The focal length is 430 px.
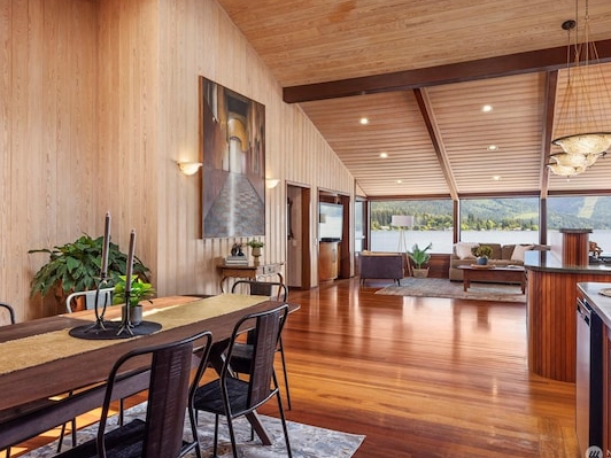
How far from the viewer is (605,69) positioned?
6139mm

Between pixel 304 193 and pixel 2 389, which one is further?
pixel 304 193

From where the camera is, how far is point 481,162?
9.01 m

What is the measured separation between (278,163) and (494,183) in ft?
18.4

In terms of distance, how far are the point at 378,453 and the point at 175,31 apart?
4.65 metres

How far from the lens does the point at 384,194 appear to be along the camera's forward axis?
37.2 feet

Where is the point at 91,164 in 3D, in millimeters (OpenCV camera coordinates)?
(-2418, -726, 4802)

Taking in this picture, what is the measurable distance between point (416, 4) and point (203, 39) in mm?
2653

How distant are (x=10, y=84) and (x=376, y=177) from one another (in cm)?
775

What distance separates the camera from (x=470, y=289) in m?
8.40

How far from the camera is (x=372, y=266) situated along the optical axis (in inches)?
347

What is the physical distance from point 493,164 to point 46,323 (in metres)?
8.86

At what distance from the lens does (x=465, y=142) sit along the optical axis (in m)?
8.30

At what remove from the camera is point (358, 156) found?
9448mm

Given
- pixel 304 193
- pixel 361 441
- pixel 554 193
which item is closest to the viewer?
pixel 361 441

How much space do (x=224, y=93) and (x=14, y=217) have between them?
111 inches

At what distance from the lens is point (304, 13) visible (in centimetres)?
562

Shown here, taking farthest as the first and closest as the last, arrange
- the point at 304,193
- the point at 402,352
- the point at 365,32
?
the point at 304,193 → the point at 365,32 → the point at 402,352

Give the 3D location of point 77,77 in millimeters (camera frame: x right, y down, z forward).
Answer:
(-2500, -1662, 4667)

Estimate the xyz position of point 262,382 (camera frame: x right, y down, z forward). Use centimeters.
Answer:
(-21, 75, 206)

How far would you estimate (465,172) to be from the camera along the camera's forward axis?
955 cm

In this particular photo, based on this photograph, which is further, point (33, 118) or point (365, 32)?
point (365, 32)

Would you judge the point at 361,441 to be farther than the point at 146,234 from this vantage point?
No
